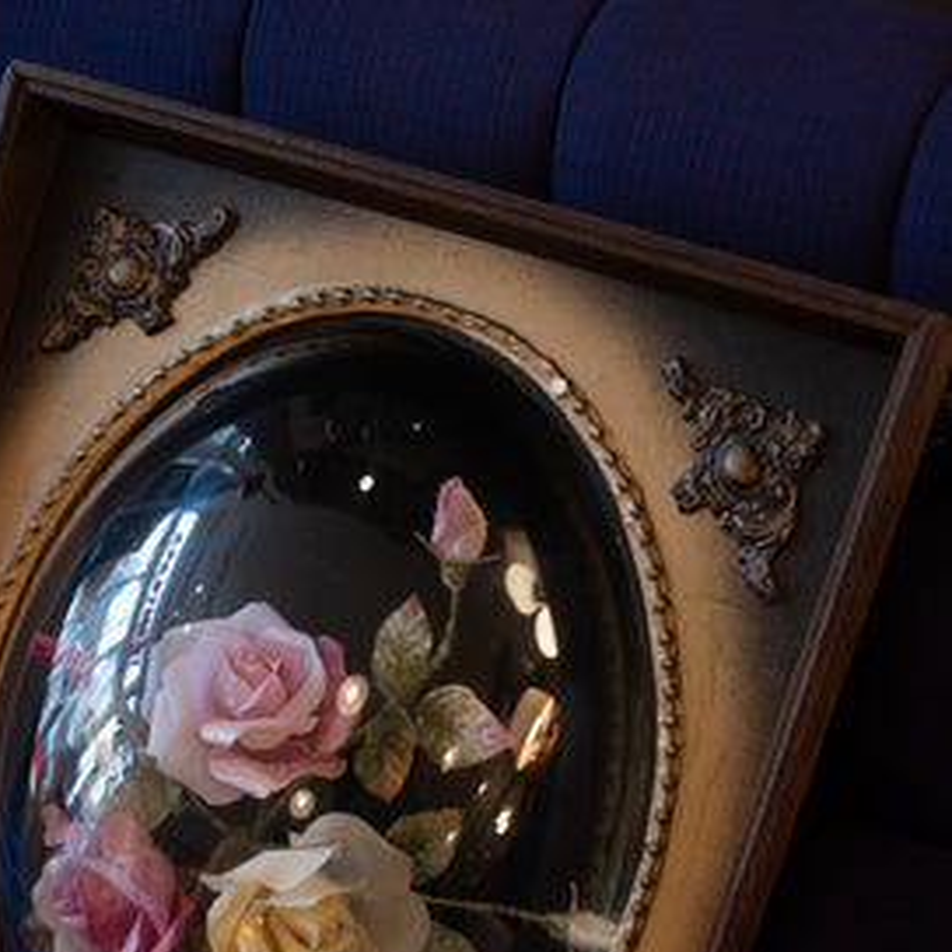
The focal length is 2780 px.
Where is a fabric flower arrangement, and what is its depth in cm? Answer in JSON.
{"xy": [260, 876], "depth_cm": 77.4}
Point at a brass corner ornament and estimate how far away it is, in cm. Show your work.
Position in the image: (743, 470)
Edge pixels: (680, 358), (778, 596)
Apparent size = √((778 - 680)² + (596 - 358)²) = 257 px
Real size ≈ 7.0 cm
Depth = focal length × real size / apparent size = 2780 × 7.0 / 257 = 75.7 cm
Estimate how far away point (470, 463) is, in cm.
77.7
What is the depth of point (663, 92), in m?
0.792
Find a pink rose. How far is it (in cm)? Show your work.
Position in the image: (246, 705)
Edge pixels: (145, 708), (362, 698)
Apparent size = √((362 - 145)² + (708 - 698)²) = 217 px
Real size ≈ 6.1 cm
Depth = focal length × real size / apparent size = 2780 × 6.1 / 217 = 78.1 cm
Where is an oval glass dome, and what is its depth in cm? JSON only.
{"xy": [313, 782], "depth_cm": 77.6}
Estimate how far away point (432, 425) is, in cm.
78.4
